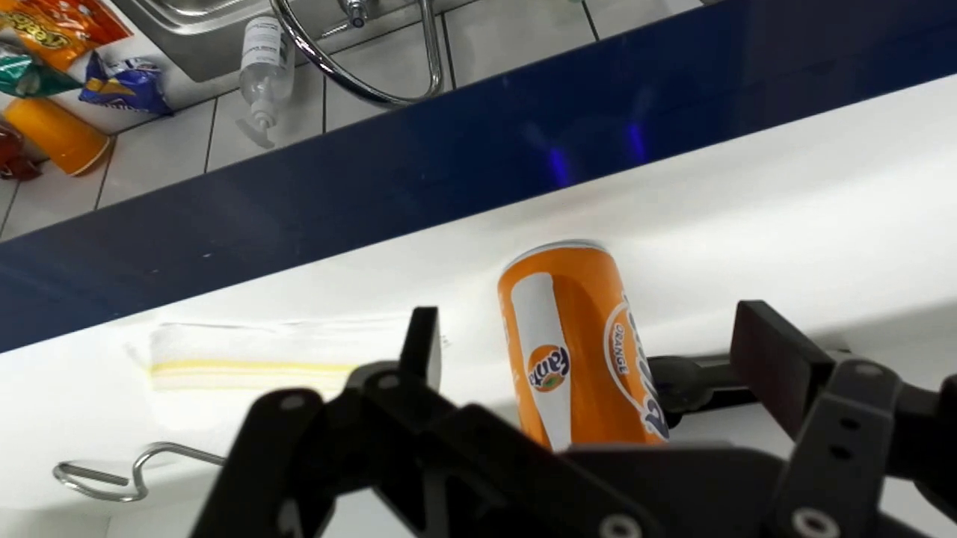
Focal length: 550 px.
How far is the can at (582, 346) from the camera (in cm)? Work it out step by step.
Real size ≈ 5.4 cm
Edge pixels: (509, 360), (638, 337)
Size in the image = √((638 − 509)² + (360 − 337)²) = 131 px
Distance from the camera = focal length × real size ÷ size in the image = 550 × 5.4 ÷ 131 = 22.7 cm
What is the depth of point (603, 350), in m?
0.211
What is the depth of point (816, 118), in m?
0.192
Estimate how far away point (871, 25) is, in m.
0.203
